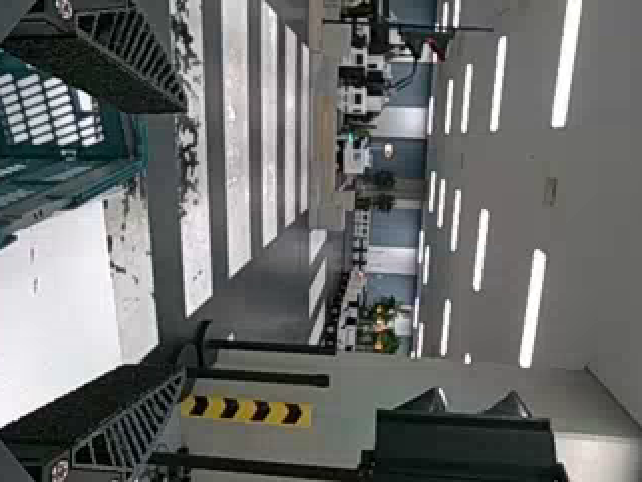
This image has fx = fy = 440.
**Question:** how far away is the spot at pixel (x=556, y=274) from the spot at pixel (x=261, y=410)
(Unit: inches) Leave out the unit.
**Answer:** 106.4

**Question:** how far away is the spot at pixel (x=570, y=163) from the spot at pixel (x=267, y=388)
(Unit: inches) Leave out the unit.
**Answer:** 117.1

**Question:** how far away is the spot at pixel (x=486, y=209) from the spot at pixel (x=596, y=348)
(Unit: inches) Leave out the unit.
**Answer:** 142.4

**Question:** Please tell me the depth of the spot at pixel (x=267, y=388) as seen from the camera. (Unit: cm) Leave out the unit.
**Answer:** 274.6

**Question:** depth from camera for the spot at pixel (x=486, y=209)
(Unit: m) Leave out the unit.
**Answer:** 6.263

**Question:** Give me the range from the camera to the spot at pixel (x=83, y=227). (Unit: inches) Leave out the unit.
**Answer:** 23.8

